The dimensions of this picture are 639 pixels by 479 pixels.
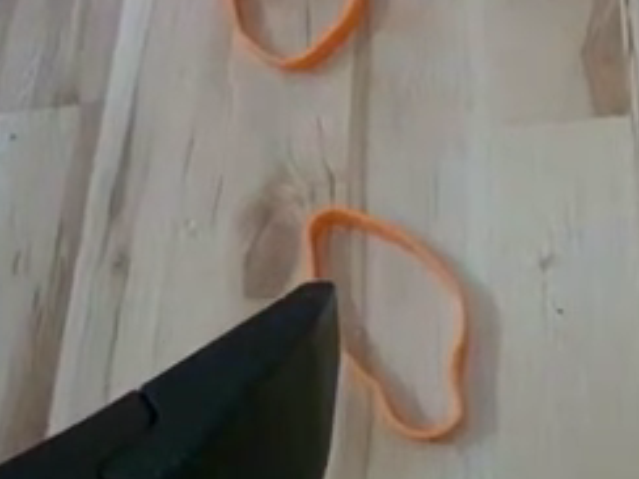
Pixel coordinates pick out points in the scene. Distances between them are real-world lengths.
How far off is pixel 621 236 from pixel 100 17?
0.20 metres

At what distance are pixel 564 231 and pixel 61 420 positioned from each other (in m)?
0.16

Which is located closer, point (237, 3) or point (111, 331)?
point (111, 331)

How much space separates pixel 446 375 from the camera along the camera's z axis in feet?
0.77

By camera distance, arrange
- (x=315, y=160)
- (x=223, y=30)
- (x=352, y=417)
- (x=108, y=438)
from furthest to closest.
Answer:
(x=223, y=30)
(x=315, y=160)
(x=352, y=417)
(x=108, y=438)

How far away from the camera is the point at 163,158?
11.36 inches

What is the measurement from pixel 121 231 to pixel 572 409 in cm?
15.1

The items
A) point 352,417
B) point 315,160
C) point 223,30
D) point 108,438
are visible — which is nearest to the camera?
point 108,438

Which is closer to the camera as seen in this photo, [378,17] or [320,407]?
[320,407]

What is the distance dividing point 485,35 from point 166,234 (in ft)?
0.39

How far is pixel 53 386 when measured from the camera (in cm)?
27.2

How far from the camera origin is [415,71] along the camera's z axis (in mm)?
270

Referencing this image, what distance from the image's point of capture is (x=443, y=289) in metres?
0.24

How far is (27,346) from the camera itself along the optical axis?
0.28 meters

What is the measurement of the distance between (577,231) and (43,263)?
0.17 meters

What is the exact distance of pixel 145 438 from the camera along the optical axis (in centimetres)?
7.2

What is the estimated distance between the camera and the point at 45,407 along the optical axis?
10.65 inches

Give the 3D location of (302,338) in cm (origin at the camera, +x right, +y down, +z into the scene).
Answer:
(-0.1, 1.0, 9.3)

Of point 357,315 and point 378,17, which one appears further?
point 378,17

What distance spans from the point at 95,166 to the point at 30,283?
0.140 ft

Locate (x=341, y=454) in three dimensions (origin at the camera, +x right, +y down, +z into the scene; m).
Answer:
(0.007, 0.058, 0.236)

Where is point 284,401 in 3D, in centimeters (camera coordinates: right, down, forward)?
(-0.3, 1.6, 8.7)

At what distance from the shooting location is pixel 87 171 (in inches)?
11.67
